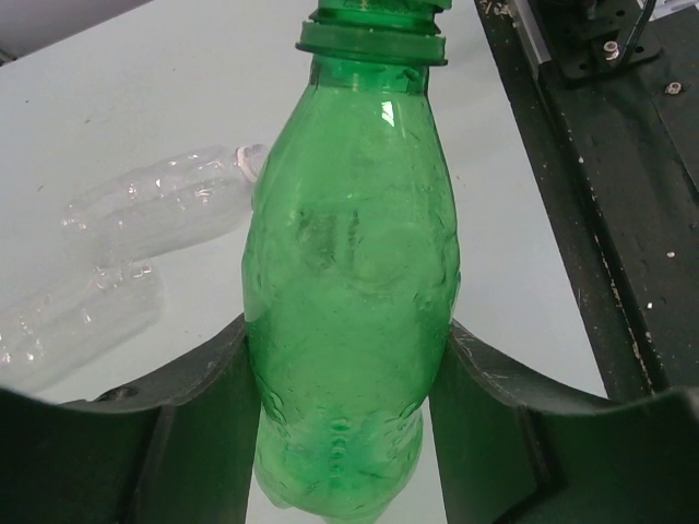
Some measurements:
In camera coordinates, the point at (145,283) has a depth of 40.2 cm.
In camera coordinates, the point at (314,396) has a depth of 10.7 cm.
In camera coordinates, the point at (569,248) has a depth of 30.5 cm.
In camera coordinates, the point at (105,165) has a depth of 48.1 cm.
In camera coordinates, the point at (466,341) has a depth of 10.9 cm.
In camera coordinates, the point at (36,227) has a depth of 48.0 cm.
